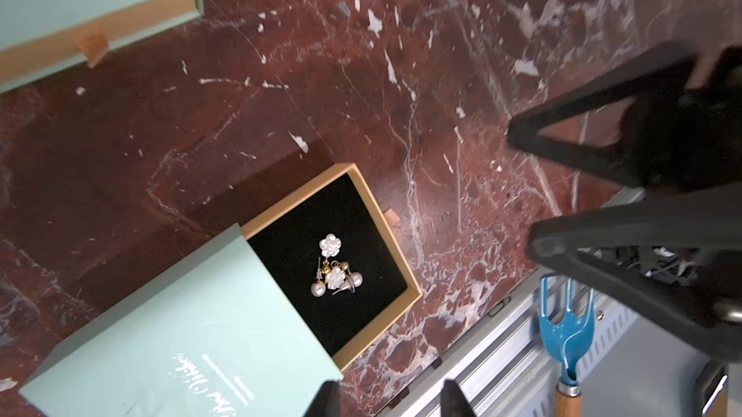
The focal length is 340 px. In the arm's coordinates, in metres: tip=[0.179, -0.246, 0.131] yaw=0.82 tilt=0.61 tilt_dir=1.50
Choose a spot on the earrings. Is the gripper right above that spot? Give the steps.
Earrings: at (335, 269)
Going straight down, the gripper lands at: (301, 291)
Error right in the picture ≈ 0.017 m
Error up in the picture ≈ 0.011 m
Picture right, in the arm's axes = (cos(yaw), sin(yaw)) = (cos(0.82), sin(0.82)) = (0.682, 0.731)
Picture up, in the arm's axes = (-sin(yaw), cos(yaw)) = (-0.731, 0.682)
Move = error right × picture right + error up × picture up = 0.017 × (0.682, 0.731) + 0.011 × (-0.731, 0.682) = (0.004, 0.020) m
New position = tip + move = (0.179, -0.246) + (0.004, 0.020) = (0.183, -0.226) m
Length of the move = √(0.004² + 0.020²) = 0.02040 m
Lined up (within 0.02 m)? 0.02040 ≥ 0.02, so no
